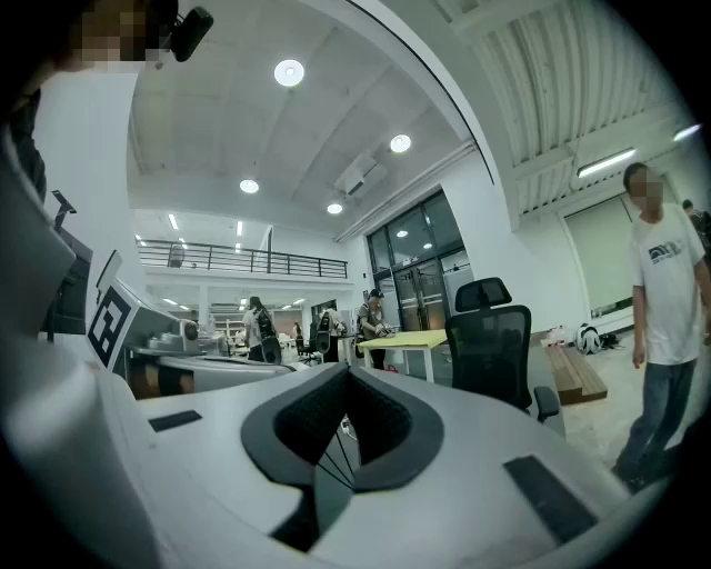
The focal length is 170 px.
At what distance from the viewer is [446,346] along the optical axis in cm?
310.5

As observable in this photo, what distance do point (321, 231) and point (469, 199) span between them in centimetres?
498.4

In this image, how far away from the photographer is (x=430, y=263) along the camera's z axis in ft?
14.799

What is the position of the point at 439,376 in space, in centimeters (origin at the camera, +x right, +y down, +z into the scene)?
(135.8, 140.5, 224.6)

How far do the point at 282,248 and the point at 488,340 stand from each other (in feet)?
19.555

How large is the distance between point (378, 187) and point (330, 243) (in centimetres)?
285.8

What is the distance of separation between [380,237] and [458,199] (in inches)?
117.18

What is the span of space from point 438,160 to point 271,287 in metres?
5.871

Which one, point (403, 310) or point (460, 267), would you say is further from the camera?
point (403, 310)

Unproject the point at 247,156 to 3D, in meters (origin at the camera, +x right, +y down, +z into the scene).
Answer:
(-2.841, -3.529, 3.496)

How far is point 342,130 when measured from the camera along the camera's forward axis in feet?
10.974

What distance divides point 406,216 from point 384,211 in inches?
27.84

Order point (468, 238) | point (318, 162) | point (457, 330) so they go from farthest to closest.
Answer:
point (318, 162)
point (468, 238)
point (457, 330)

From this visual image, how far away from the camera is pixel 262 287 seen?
15.060 feet

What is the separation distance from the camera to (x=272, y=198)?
16.631 ft

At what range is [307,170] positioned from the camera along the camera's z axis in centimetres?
438.0

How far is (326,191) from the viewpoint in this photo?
17.360 ft

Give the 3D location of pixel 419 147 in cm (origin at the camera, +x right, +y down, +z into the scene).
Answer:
(170.0, -345.1, 335.1)

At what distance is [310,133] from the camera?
334.6 cm

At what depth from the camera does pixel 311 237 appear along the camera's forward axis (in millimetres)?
6282

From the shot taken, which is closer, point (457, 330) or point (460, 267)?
point (457, 330)

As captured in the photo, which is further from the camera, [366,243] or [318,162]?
[366,243]

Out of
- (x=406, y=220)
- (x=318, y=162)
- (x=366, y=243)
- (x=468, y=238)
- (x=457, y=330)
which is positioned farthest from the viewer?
(x=366, y=243)
